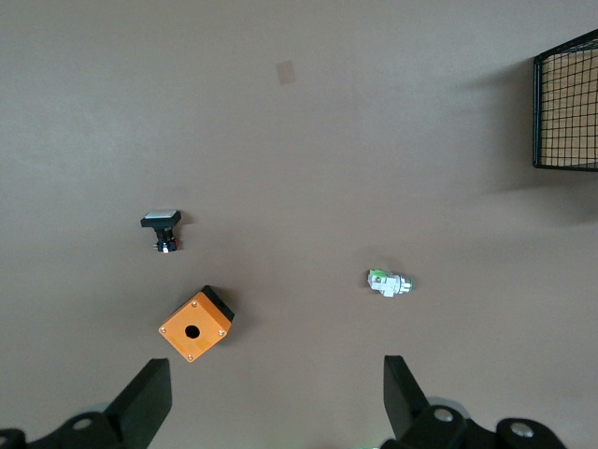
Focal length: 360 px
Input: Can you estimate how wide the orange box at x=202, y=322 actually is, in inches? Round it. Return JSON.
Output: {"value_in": 4}
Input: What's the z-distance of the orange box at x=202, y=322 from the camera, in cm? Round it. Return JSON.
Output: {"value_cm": 53}
